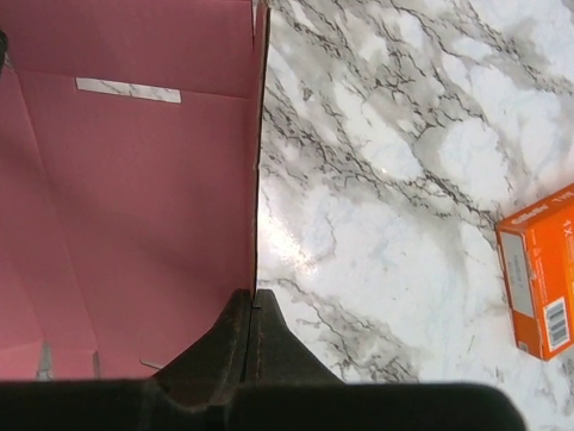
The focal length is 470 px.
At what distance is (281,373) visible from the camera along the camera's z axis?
8.0cm

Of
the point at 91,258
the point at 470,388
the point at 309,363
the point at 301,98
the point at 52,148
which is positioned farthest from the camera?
the point at 301,98

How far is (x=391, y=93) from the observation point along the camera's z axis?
26.6cm

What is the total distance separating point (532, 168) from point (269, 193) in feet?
0.61

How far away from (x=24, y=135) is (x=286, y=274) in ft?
0.47

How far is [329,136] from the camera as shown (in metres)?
0.26

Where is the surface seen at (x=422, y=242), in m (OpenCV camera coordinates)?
(0.083, 0.017, 0.289)

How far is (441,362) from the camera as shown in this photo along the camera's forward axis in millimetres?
310

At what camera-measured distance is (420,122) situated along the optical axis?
0.28 m

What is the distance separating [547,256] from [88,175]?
0.27m

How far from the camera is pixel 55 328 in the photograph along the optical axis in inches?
7.75

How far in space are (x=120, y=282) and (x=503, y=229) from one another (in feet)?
0.77

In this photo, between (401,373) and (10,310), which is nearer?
(10,310)

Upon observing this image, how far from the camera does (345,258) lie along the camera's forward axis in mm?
271

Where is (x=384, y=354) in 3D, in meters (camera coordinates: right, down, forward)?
(0.061, 0.087, 0.291)

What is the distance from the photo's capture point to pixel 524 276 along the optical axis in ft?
0.98

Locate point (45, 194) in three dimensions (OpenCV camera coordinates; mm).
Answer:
(-93, -8, 178)

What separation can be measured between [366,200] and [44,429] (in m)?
0.25

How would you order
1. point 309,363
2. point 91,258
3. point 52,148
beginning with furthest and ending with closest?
point 91,258 → point 52,148 → point 309,363

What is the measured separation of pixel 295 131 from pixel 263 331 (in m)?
0.16

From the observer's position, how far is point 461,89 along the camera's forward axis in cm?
28.4

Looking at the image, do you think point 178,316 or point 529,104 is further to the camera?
point 529,104

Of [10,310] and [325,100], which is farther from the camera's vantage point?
[325,100]
